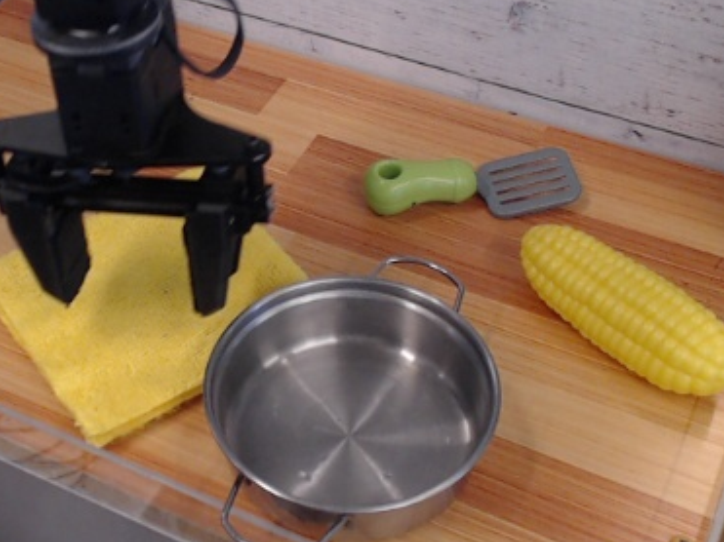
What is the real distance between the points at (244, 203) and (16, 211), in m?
0.078
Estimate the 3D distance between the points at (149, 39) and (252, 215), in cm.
7.0
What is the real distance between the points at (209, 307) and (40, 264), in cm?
6.2
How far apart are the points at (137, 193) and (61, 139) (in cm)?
3.1
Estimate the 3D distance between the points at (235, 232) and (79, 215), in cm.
6.9
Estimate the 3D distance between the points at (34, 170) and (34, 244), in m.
0.027
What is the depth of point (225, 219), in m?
0.385
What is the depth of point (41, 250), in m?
0.411
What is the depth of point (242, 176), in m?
0.399
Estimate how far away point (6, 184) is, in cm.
39.8
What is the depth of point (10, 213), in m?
0.402
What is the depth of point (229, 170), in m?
0.390
